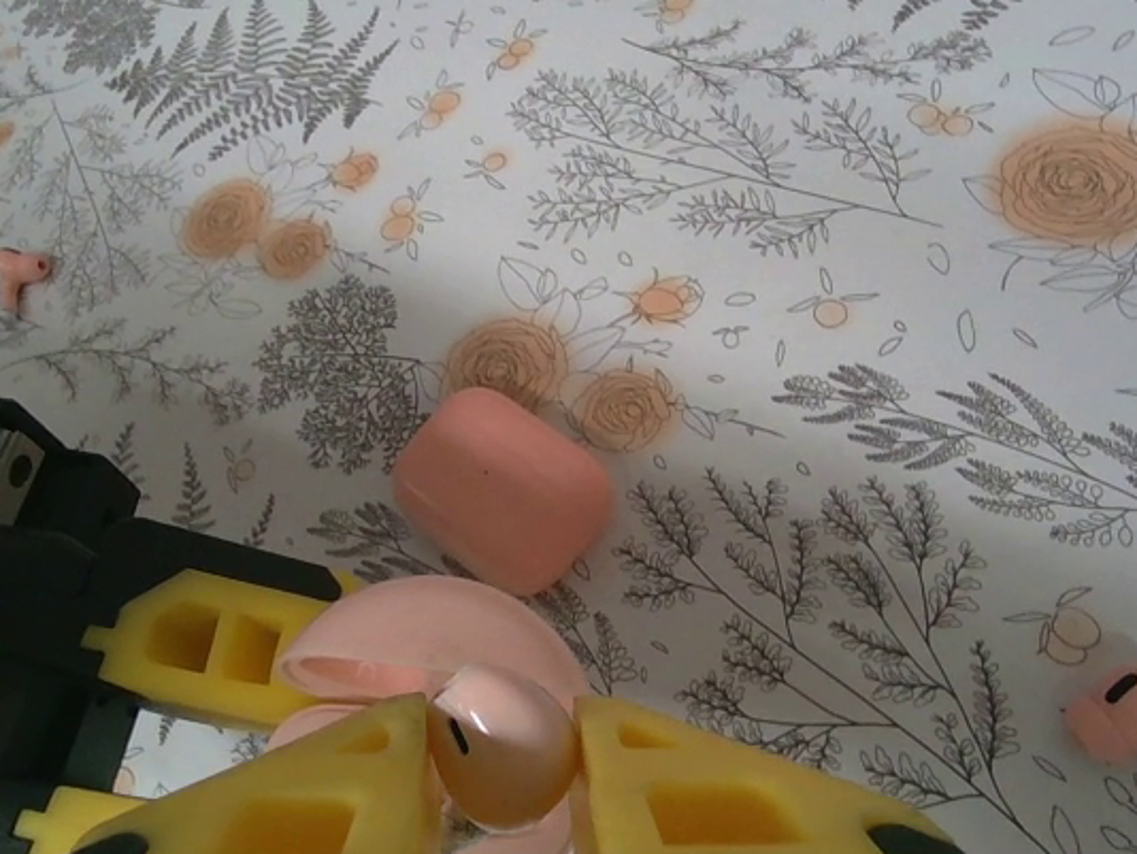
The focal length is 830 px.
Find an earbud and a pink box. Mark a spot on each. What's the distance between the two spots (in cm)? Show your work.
Earbud: at (15, 271), depth ≈ 34.7 cm
Pink box: at (509, 495), depth ≈ 21.9 cm
Gap across the image ≈ 22.1 cm
Depth gap = 34.7 - 21.9 = 12.8 cm
Distance = sqrt(gap across the image^2 + depth gap^2) = sqrt(22.1^2 + 12.8^2) = 25.5 cm
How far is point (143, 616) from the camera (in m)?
0.130
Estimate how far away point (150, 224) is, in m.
0.347
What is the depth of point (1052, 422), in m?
0.206
